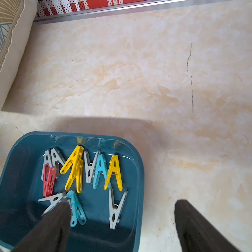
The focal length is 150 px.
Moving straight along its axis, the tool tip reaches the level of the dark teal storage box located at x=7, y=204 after 108mm.
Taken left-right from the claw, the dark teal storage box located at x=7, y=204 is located 195mm left.
